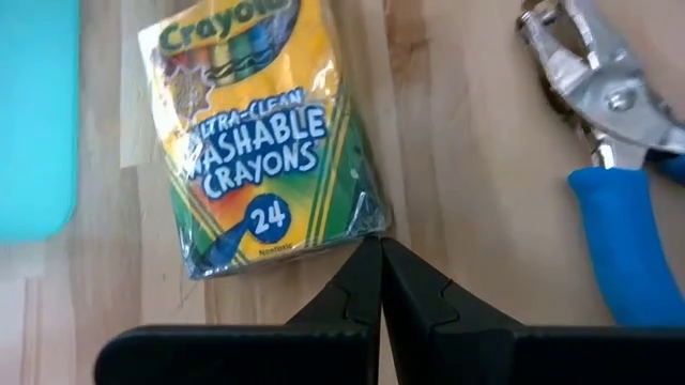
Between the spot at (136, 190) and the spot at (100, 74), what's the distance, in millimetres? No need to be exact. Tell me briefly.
Roughly 67 mm.
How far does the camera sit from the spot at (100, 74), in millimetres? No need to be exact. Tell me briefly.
Roughly 172 mm.
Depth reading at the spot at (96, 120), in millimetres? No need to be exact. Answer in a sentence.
It's 169 mm away.
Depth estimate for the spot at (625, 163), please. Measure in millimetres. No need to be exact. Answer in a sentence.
It's 102 mm away.
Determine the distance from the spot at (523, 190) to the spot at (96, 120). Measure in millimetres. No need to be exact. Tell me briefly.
About 194 mm.
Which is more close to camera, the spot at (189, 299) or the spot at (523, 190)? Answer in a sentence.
The spot at (523, 190) is in front.
